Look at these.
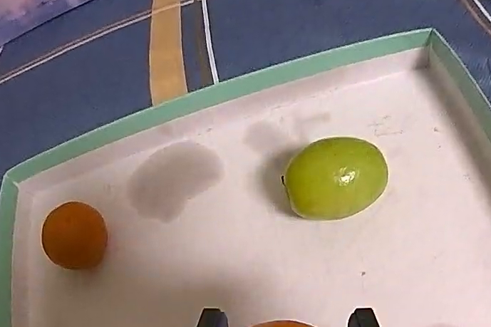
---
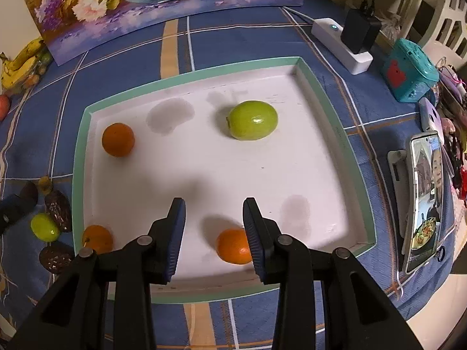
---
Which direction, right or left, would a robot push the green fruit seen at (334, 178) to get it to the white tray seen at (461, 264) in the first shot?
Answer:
right
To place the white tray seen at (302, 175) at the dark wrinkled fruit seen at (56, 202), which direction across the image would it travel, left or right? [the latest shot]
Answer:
left
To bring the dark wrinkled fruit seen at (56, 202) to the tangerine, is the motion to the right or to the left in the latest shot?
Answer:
right
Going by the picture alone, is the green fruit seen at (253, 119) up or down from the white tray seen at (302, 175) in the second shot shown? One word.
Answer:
up
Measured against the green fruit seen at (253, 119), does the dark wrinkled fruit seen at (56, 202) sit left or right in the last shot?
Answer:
left
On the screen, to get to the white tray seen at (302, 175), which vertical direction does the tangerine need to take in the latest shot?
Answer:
up
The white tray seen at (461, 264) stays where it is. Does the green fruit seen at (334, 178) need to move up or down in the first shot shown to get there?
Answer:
down
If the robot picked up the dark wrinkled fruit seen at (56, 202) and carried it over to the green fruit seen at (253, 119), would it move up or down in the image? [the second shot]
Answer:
up
